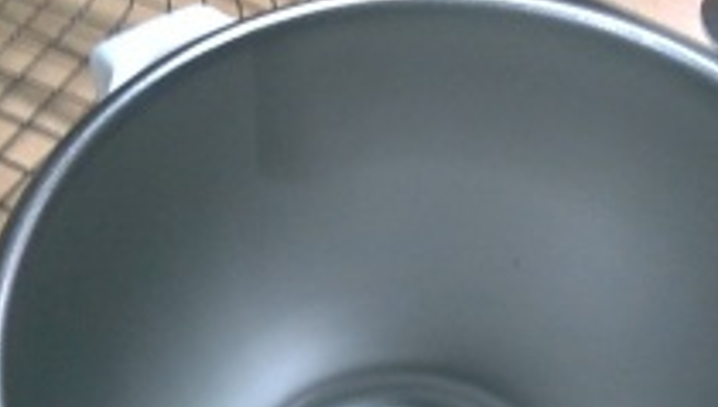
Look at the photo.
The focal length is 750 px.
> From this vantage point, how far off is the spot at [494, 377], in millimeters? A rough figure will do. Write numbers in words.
one hundred twelve millimetres
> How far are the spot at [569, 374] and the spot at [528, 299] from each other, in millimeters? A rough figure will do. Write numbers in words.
twelve millimetres
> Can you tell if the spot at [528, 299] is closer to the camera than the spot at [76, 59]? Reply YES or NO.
YES
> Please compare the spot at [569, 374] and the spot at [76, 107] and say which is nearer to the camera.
the spot at [569, 374]
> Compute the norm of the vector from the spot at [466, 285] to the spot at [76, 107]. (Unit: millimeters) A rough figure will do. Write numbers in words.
one hundred fifty-two millimetres
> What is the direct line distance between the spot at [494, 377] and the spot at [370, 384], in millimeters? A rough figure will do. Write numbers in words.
nineteen millimetres
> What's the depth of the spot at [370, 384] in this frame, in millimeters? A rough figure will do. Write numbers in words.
one hundred seventeen millimetres
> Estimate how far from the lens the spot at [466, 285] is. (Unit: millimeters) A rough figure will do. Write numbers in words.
one hundred five millimetres
